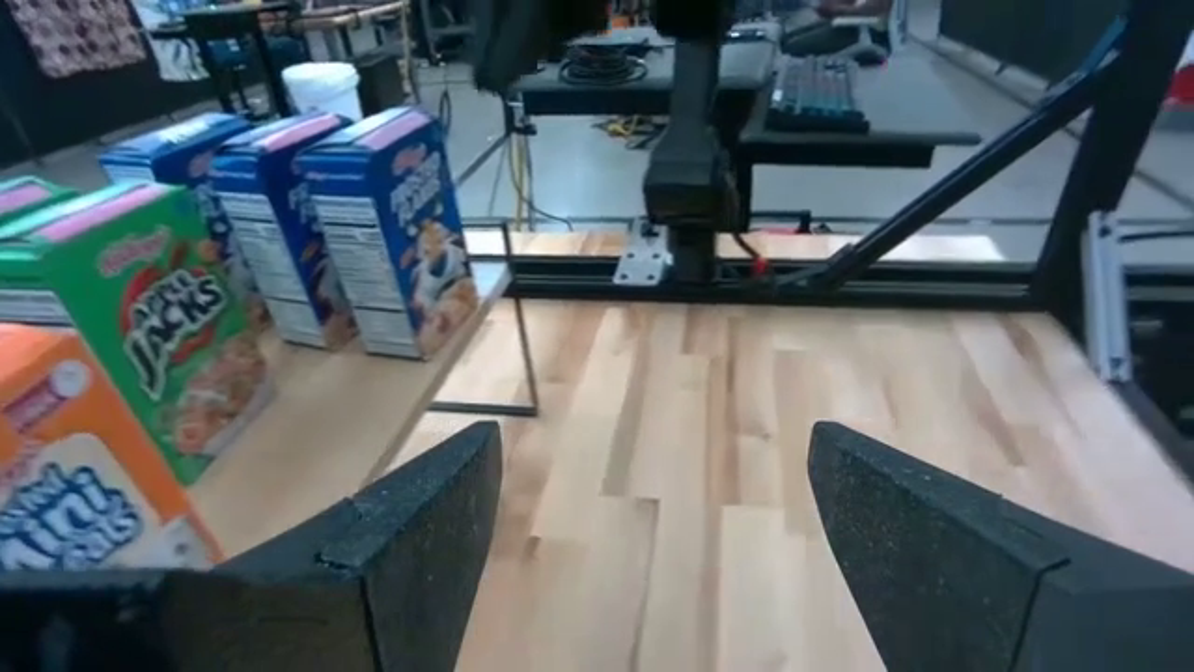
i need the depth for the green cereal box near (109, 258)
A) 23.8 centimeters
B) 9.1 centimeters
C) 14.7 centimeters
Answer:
A) 23.8 centimeters
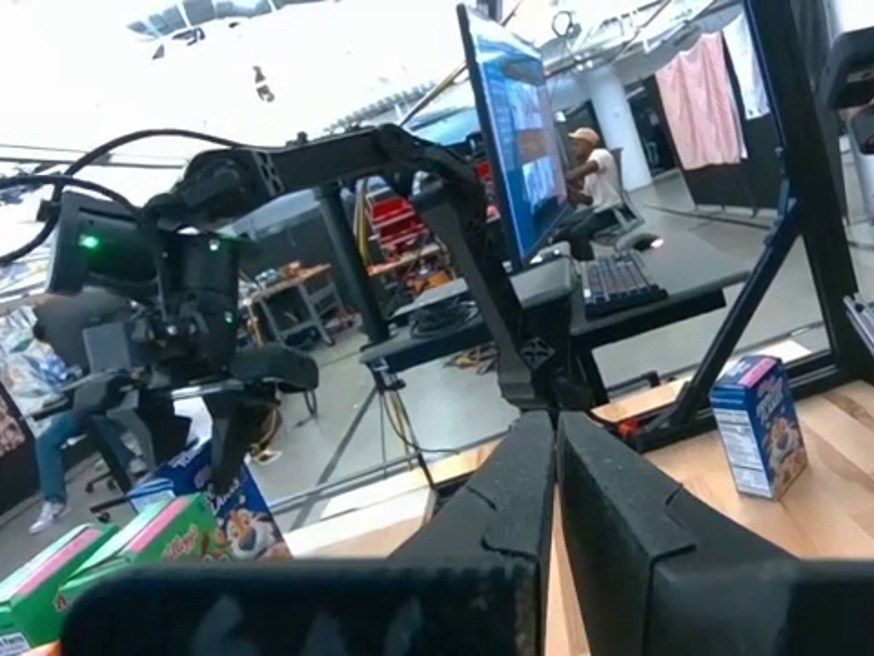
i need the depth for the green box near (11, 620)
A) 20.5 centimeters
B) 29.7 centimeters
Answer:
B) 29.7 centimeters
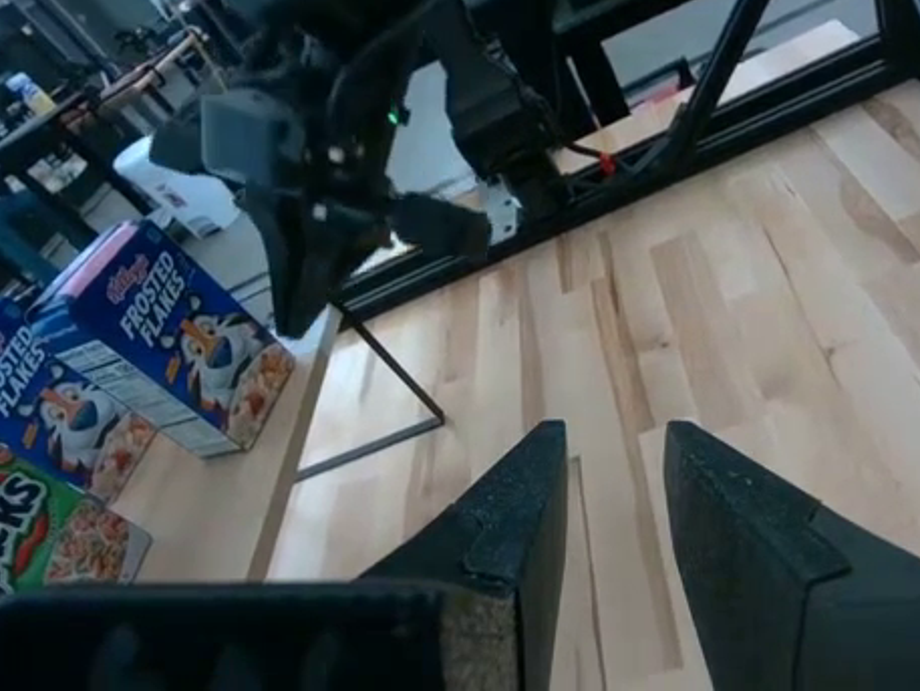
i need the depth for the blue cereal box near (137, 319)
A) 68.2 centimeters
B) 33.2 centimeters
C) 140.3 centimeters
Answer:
B) 33.2 centimeters
